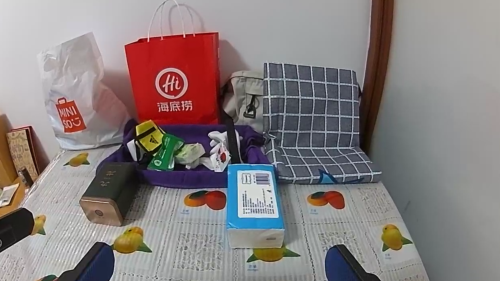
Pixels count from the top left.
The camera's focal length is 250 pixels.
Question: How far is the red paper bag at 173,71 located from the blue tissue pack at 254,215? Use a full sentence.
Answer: The straight-line distance between the red paper bag at 173,71 and the blue tissue pack at 254,215 is 415 mm.

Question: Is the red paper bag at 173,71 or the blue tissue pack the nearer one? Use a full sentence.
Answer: Of the red paper bag at 173,71 and the blue tissue pack, the shallower in depth is the blue tissue pack.

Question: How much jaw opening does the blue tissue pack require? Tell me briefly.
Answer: Measured across, the blue tissue pack comes to 86 mm.

